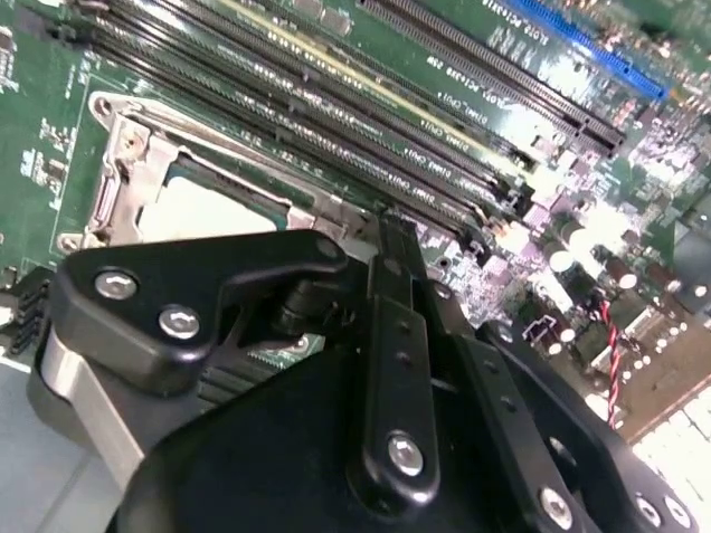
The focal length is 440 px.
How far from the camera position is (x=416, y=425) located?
7.1 centimetres

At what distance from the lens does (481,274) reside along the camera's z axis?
16.7cm

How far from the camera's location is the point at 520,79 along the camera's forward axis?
0.418ft

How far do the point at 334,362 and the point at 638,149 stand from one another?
126mm

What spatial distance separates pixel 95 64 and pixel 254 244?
8.6cm

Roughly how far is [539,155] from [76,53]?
0.15 metres

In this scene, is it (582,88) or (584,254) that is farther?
(584,254)

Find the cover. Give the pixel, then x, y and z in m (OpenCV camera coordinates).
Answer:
[120,182], at (-0.078, -0.028, 0.146)

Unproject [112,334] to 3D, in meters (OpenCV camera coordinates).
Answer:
(-0.038, 0.011, 0.068)

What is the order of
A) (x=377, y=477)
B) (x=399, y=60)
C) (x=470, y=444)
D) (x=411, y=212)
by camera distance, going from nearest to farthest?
(x=377, y=477)
(x=470, y=444)
(x=399, y=60)
(x=411, y=212)

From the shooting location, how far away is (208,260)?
0.09m

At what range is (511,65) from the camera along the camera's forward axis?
12.5cm

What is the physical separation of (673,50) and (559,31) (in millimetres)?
41

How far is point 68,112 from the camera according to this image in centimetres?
14.1

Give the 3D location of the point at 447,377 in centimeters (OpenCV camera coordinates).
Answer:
(2.0, 2.4, 9.8)

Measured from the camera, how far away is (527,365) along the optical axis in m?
0.11

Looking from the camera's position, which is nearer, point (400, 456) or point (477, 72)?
point (400, 456)

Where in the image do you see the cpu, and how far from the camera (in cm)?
[212, 211], 14.8 cm

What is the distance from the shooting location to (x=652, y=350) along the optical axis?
0.537 feet
